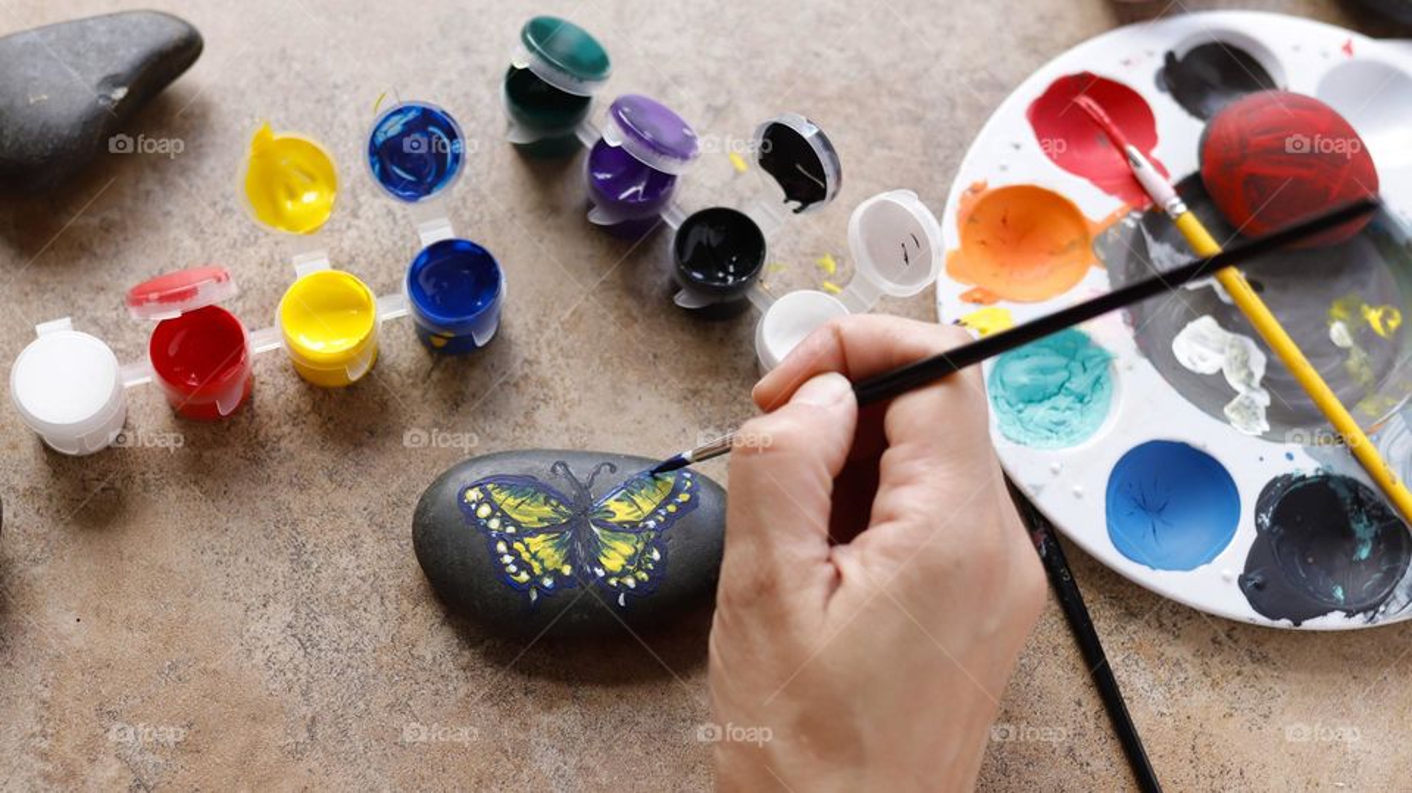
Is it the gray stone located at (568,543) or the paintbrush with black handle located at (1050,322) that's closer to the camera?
the paintbrush with black handle
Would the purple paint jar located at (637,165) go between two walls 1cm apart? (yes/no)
no
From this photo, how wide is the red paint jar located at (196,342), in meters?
0.027m
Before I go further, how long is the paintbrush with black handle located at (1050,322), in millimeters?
166mm
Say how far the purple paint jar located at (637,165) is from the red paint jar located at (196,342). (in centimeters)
12.7cm
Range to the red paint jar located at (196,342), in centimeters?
47.4cm
